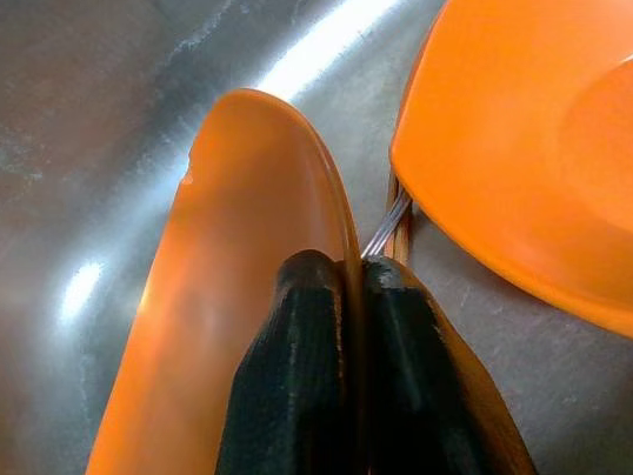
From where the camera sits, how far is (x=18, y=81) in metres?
0.214

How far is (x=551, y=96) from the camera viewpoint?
19.0 cm

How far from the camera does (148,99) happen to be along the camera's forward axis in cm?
24.9

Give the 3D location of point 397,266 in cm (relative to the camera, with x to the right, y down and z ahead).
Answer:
(1.5, 0.5, 8.6)

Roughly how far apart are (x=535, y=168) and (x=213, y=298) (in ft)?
0.436

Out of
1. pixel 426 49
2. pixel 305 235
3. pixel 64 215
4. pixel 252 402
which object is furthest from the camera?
pixel 64 215

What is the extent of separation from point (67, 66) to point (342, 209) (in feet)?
0.631

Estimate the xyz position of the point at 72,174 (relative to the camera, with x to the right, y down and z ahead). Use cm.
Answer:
(-13.2, -3.4, 24.9)

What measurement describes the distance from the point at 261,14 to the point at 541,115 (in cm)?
15.3

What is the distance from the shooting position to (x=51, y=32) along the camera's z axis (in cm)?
20.9

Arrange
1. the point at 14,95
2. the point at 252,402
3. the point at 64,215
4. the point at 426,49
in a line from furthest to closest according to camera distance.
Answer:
1. the point at 64,215
2. the point at 14,95
3. the point at 426,49
4. the point at 252,402

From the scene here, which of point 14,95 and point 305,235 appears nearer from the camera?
point 305,235

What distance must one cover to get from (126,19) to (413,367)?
0.738 ft

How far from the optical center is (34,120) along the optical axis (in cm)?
22.7

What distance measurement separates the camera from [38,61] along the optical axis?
21.3 cm

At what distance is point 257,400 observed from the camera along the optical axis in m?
0.061

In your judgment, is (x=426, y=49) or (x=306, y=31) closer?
(x=426, y=49)

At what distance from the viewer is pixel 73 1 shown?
20.6cm

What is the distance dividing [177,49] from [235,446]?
231 millimetres

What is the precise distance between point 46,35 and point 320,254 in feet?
0.643

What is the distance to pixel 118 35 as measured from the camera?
224 mm

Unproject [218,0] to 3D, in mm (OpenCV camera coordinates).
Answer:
(-50, -121, 237)

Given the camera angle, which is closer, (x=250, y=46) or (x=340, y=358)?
(x=340, y=358)
